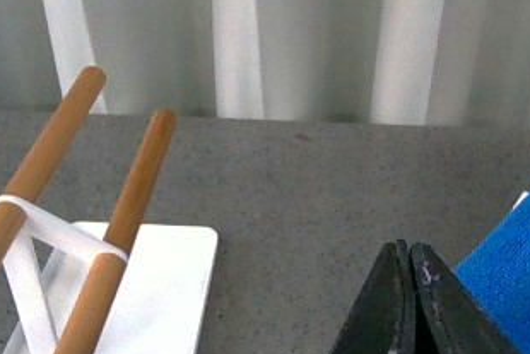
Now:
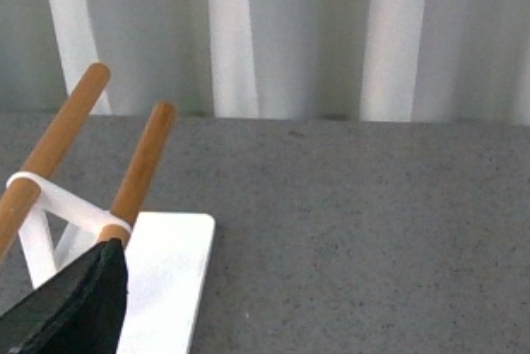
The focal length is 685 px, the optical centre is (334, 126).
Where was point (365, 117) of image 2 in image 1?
[376, 118]
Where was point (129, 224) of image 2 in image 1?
[124, 250]
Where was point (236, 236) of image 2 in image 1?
[241, 252]
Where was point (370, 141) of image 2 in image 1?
[382, 146]
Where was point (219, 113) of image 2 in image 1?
[222, 113]
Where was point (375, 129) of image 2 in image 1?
[387, 132]
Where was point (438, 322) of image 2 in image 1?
hidden
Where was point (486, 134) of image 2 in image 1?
[504, 139]
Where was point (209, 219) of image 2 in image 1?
[211, 233]
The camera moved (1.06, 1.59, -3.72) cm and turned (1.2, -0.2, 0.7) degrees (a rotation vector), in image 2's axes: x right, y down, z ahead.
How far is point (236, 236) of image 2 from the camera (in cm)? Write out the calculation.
Match in image 1: (241, 252)
Lens distortion: small
Without the rotation = (241, 252) rotated by (-1.2, 0.2, -0.7) degrees = (245, 268)
Parallax in y = 268 − 236 = 32 px
Pixels from centre = 268 − 126 = 142 px
Depth = (focal length × move down − pixels from centre × move ahead) ÷ parallax = (685 × 1.59 − 142 × (-3.72)) ÷ 32 = (1089.15 − (-528.24)) ÷ 32 = 1617.39 ÷ 32 = 50.5 cm
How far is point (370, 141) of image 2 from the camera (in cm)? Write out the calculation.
Match in image 1: (382, 146)
Lens distortion: small
Without the rotation = (382, 146) rotated by (-1.2, 0.2, -0.7) degrees = (385, 160)
Parallax in y = 160 − 141 = 19 px
Pixels from centre = 160 − 126 = 34 px
Depth = (focal length × move down − pixels from centre × move ahead) ÷ parallax = (685 × 1.59 − 34 × (-3.72)) ÷ 19 = (1089.15 − (-126.48)) ÷ 19 = 1215.63 ÷ 19 = 64.0 cm
